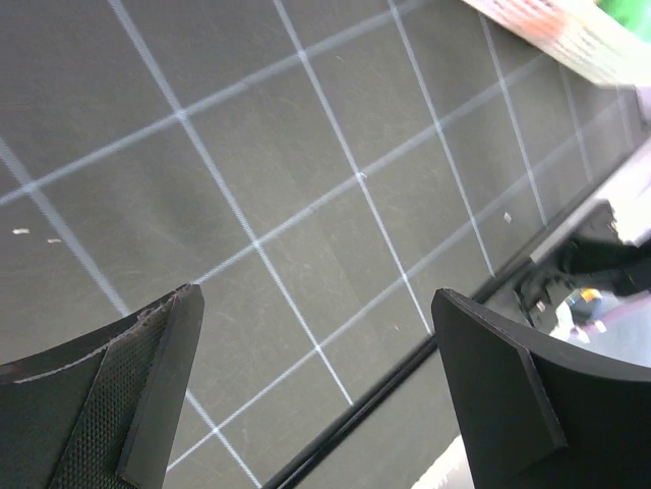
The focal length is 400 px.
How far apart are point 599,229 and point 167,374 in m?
0.568

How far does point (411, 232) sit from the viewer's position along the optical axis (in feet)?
1.265

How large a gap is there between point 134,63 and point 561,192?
0.482 m

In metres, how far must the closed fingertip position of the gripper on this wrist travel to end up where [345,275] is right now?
0.207

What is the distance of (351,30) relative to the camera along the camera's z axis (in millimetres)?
335

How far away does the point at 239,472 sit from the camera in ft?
1.066

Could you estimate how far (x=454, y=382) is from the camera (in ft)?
0.419

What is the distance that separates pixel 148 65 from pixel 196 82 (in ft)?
0.106

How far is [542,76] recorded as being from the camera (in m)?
0.454

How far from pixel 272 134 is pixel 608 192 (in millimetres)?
479

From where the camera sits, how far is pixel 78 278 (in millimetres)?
259

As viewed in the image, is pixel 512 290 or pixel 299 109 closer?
pixel 299 109

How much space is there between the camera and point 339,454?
36.8 cm

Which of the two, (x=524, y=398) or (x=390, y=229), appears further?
(x=390, y=229)

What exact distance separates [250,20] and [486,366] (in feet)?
0.965

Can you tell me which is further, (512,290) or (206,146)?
(512,290)

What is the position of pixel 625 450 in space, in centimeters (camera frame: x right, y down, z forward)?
(4.5, 3.1, 6.0)

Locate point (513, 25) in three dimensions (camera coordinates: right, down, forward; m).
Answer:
(0.188, -0.222, 0.397)

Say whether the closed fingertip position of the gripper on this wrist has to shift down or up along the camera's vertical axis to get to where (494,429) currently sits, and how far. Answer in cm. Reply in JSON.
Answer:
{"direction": "down", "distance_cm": 2.7}

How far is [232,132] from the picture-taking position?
297 millimetres

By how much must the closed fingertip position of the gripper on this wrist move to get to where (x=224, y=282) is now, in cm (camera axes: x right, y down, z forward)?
(-7.5, 0.9, 15.6)

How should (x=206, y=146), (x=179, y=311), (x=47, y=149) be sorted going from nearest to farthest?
(x=179, y=311)
(x=47, y=149)
(x=206, y=146)

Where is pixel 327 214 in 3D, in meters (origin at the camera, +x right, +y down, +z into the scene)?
(0.000, -0.027, 0.341)

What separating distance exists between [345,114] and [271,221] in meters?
0.112

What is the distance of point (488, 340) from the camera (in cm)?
10.1

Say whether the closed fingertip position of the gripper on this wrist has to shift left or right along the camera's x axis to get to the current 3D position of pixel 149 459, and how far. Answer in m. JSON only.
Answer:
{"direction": "left", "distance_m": 0.043}

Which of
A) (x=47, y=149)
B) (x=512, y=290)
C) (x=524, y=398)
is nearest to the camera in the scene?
(x=524, y=398)
